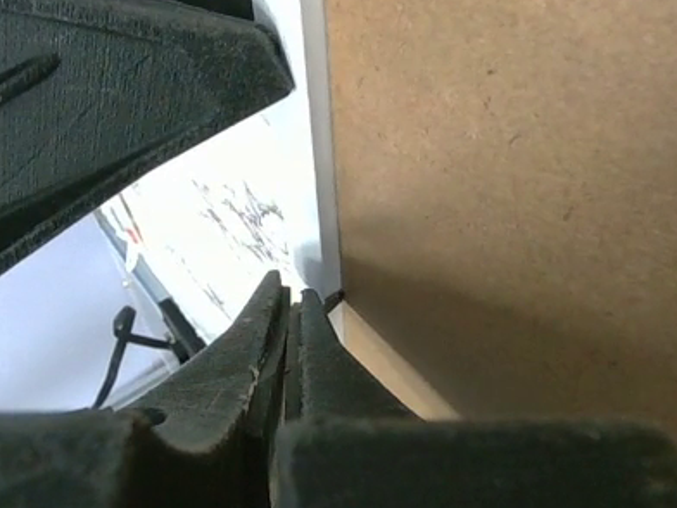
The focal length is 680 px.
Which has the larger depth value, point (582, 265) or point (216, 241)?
point (216, 241)

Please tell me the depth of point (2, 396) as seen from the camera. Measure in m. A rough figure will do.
0.71 m

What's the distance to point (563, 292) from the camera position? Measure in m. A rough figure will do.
0.09 m

